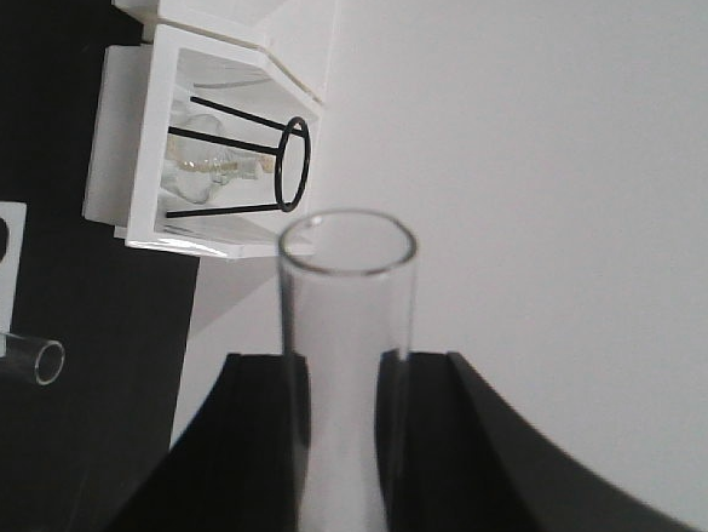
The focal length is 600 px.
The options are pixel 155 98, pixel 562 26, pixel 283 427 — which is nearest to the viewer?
pixel 283 427

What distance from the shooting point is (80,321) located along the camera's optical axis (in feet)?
1.593

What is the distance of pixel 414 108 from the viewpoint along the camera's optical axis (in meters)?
0.609

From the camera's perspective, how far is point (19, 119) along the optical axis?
37.9 centimetres

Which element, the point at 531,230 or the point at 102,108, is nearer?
the point at 102,108

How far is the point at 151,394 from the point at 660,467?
1.665 ft

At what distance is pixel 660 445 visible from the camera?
1.951 ft

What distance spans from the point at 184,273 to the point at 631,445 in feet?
1.575

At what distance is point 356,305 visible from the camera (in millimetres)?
99

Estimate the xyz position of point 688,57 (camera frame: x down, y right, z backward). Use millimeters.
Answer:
(-195, 311, -562)

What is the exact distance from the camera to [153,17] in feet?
1.399

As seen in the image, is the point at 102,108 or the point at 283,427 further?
the point at 102,108

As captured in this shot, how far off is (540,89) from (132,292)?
438mm

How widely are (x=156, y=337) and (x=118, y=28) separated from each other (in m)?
0.303

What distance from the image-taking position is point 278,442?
9.1 cm

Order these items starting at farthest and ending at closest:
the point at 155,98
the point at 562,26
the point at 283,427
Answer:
the point at 562,26 → the point at 155,98 → the point at 283,427

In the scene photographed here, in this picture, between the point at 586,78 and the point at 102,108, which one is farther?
the point at 586,78

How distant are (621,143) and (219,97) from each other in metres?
0.390

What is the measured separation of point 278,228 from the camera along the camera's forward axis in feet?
2.116

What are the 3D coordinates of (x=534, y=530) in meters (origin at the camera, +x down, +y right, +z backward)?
(0.028, 0.019, -0.065)

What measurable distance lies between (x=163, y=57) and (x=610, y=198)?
1.392 feet

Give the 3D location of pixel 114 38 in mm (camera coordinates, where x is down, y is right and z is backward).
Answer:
(-177, -186, -457)

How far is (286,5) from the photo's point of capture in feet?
2.001
